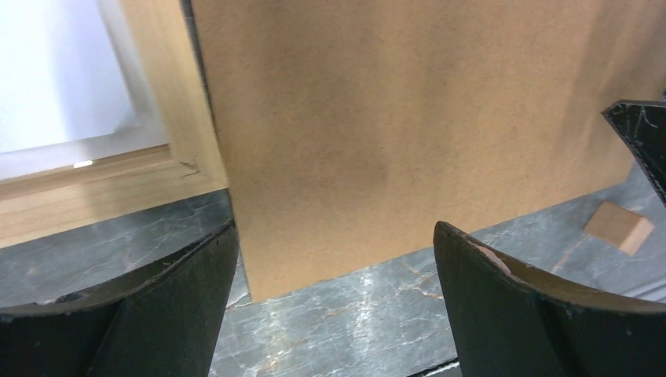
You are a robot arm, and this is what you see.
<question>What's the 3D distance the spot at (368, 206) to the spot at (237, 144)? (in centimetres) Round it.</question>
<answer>7</answer>
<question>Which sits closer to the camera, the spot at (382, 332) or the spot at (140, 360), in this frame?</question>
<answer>spot at (140, 360)</answer>
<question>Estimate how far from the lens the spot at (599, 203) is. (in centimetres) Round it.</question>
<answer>28</answer>
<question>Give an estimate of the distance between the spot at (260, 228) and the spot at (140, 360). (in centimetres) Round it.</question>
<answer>8</answer>
